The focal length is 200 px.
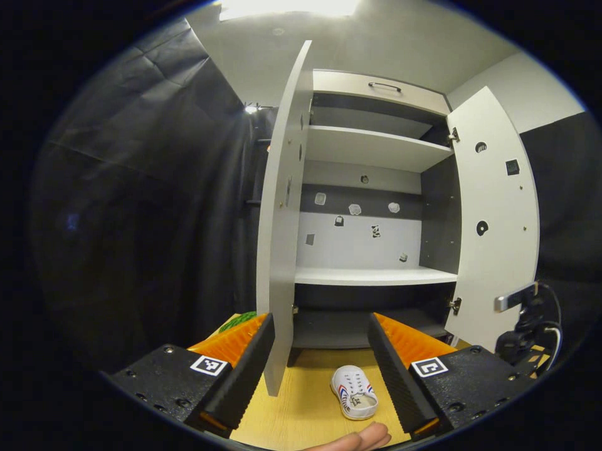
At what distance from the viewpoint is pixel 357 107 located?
552 mm

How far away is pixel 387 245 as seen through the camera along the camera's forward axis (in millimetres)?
703

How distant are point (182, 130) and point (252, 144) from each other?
0.576m

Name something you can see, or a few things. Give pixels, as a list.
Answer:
- shoe (353, 392)

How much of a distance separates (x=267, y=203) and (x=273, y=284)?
97 millimetres

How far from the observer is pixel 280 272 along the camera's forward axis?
24.5cm

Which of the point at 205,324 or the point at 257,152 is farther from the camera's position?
the point at 257,152

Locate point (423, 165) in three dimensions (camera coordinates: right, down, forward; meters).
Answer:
(0.451, -0.262, 0.615)

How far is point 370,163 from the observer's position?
2.284 feet

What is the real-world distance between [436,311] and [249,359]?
0.655 m

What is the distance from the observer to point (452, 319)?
38.2 cm

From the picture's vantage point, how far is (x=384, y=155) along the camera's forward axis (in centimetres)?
60.8

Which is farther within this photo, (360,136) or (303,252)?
(303,252)

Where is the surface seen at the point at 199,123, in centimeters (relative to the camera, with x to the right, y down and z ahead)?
(-42.0, -46.1, 62.9)

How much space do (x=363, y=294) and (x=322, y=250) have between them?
0.823ft

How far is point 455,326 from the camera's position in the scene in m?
0.356

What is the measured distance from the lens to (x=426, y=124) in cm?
54.7

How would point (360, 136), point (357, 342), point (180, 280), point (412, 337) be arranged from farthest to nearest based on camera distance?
1. point (180, 280)
2. point (360, 136)
3. point (357, 342)
4. point (412, 337)
